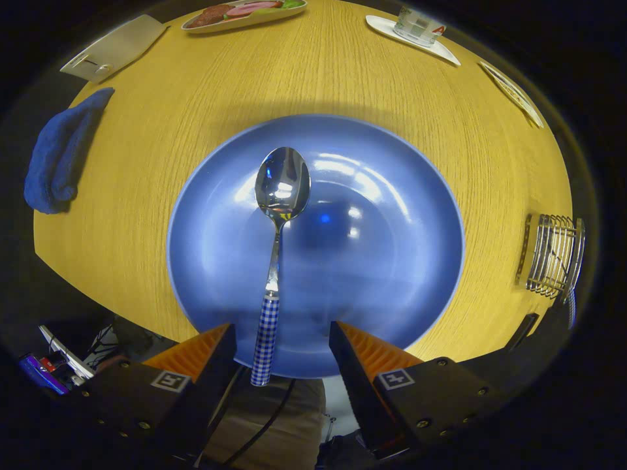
Input: What's the distance to the wooden table at 176,118 from the camera position?
(A) 9 cm
(B) 15 cm
Output: (B)
Input: What's the distance to the blue plate at 385,261 from the camera position?
(A) 7 cm
(B) 15 cm
(C) 3 cm
(D) 2 cm
Output: (B)
Input: From the camera, how far is the spoon at 275,254?
(A) 7 cm
(B) 2 cm
(C) 14 cm
(D) 4 cm
Output: (C)
Input: How far back from the lens is the spot at pixel 229,168?
(A) 13 cm
(B) 6 cm
(C) 28 cm
Output: (A)
Input: depth of the spot at pixel 193,218
(A) 9 cm
(B) 6 cm
(C) 19 cm
(D) 13 cm
Output: (D)
Input: I'd like to know how much farther the spot at pixel 104,250 is than the spot at pixel 392,380 from where the camera is.
(A) 4 cm
(B) 6 cm
(C) 9 cm
Output: (C)
Input: Could you check if the spot at pixel 164,236 is closer to the camera than 30 cm?
(A) No
(B) Yes
Output: (B)
Input: Estimate the distance that separates the wooden table at 176,118 and the spoon at 275,254.
(A) 4 cm
(B) 38 cm
(C) 9 cm
(D) 18 cm
Output: (D)
